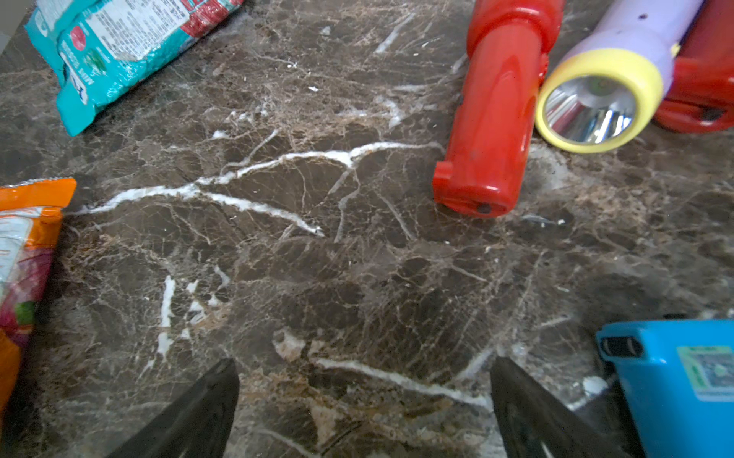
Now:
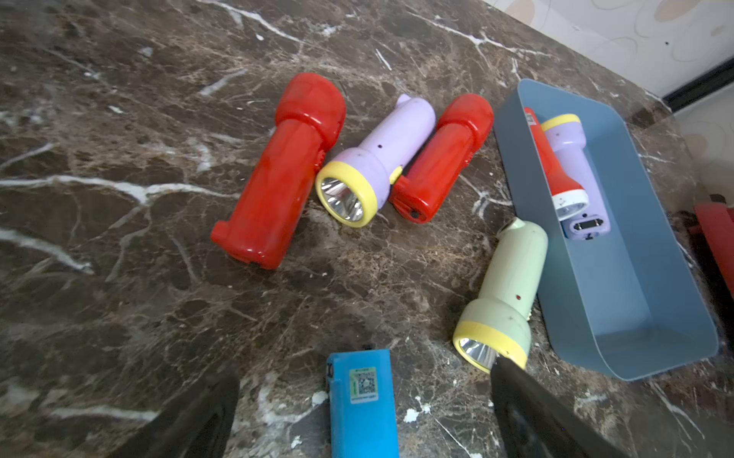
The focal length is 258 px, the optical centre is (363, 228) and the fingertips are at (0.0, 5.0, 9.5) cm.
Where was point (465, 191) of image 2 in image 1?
out of view
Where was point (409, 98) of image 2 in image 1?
out of view
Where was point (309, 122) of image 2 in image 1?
[524, 21]
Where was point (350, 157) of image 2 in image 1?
[604, 39]
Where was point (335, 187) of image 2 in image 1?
[564, 103]
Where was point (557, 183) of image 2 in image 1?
out of view
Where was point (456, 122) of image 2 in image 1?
out of view
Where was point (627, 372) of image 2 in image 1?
out of view
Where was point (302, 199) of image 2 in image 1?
[530, 121]
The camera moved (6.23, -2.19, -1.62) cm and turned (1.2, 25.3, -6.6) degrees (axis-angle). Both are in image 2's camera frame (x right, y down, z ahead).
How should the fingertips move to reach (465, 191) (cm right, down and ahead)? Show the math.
Match in image 1: out of view, so can't triangulate
Depth ~ 25.1 cm
Right of the camera ~ 9.9 cm
Down from the camera ~ -3.4 cm
From the fingertips = (right, down, depth) - fingertips = (9.9, -3.4, 25.1) - (0.0, 5.0, 9.5) = (9.9, -8.4, 15.6) cm
Between the fingers? no
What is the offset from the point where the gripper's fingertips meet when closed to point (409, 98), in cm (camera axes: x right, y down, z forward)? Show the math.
Match in image 1: out of view, so can't triangulate
Depth ~ 22.2 cm
Right of the camera ~ 3.9 cm
Down from the camera ~ -10.5 cm
From the fingertips = (right, down, depth) - fingertips = (3.9, -10.5, 22.2) - (0.0, 5.0, 9.5) = (3.9, -15.5, 12.7) cm
Between the fingers? no
